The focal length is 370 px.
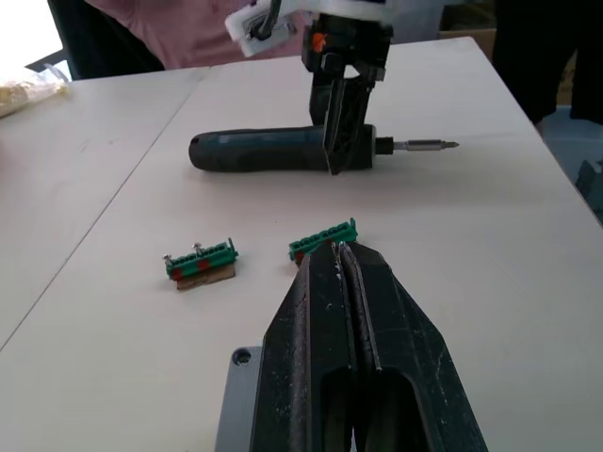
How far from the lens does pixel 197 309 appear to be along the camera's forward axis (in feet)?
0.78

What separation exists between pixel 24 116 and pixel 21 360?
0.49 meters

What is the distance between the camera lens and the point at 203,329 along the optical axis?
0.740 feet

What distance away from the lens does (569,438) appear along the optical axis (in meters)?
0.16

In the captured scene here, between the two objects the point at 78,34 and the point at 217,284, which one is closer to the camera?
the point at 217,284

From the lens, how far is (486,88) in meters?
0.42

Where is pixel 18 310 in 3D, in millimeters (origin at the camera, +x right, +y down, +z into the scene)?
(-201, 62, 260)

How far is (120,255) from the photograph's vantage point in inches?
11.26

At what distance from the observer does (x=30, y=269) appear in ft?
0.95

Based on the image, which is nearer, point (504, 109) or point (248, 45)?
point (248, 45)

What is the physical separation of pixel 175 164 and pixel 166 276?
157 mm

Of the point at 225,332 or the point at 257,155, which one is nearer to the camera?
the point at 225,332

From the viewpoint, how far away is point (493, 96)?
401mm

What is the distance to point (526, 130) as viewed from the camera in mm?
343

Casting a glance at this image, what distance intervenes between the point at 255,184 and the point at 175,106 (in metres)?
0.24

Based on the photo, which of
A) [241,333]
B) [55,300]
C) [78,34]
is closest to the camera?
[241,333]

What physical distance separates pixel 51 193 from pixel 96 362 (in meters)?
0.23

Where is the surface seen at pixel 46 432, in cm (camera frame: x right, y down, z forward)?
(-13.3, 11.0, 19.1)

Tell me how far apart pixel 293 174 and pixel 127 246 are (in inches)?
5.88

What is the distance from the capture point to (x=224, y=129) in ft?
1.39

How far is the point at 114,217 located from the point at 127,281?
86 mm

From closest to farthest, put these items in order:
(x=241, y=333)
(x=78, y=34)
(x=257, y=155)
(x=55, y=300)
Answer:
(x=241, y=333)
(x=55, y=300)
(x=257, y=155)
(x=78, y=34)

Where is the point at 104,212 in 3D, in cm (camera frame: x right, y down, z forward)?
(-17.8, -0.9, 33.5)
